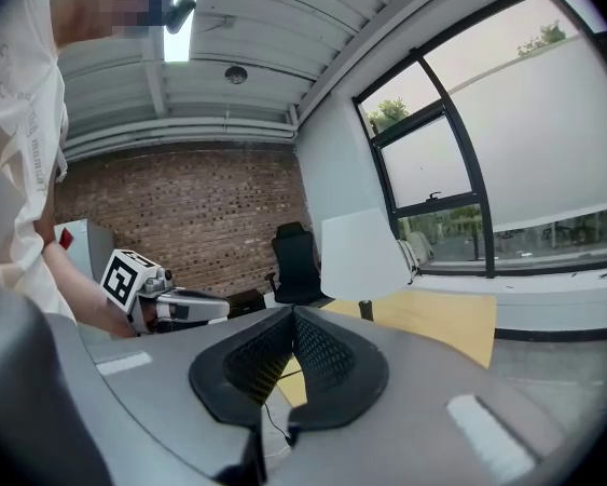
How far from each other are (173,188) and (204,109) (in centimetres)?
115.4

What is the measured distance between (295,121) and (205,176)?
4.849 ft

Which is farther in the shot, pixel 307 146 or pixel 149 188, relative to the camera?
pixel 307 146

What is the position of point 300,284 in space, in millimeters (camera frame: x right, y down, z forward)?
(-34, 468, 1821)

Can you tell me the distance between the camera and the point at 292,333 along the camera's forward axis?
0.339 ft

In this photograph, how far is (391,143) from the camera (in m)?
1.46

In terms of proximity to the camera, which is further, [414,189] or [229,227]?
[229,227]

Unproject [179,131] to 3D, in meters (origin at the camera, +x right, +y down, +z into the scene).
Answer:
(-1.443, -1.279, 1.337)

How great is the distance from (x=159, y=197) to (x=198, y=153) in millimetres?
765

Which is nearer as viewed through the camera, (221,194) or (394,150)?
(394,150)

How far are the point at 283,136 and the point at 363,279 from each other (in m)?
2.44

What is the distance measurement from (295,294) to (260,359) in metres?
1.58

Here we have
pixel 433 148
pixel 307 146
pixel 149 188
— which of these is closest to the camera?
pixel 433 148

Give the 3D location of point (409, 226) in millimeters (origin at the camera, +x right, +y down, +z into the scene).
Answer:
(1168, -165, 1635)

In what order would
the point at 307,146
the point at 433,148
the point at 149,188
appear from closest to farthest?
the point at 433,148, the point at 149,188, the point at 307,146

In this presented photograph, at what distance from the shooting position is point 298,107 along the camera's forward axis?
1932mm

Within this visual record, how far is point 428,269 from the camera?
1456mm

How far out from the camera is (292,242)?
1.95 metres

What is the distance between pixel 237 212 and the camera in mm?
1977

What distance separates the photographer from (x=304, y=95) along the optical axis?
1.76 meters

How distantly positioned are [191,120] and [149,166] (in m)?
0.80

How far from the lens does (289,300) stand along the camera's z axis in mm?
1548

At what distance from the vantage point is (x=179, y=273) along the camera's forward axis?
1.61 m
